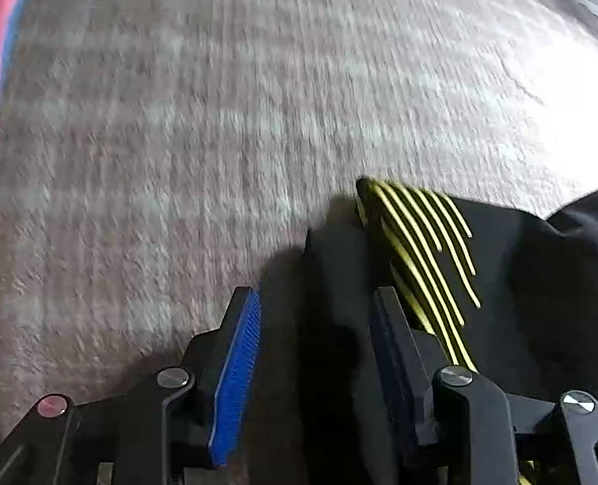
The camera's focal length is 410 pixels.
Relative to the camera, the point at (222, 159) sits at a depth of 0.16m.
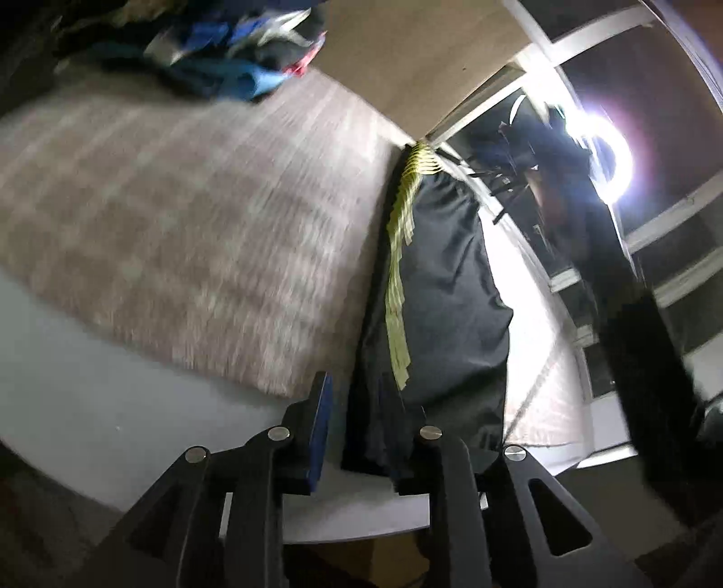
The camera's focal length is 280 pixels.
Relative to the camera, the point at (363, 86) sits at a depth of 0.42m.
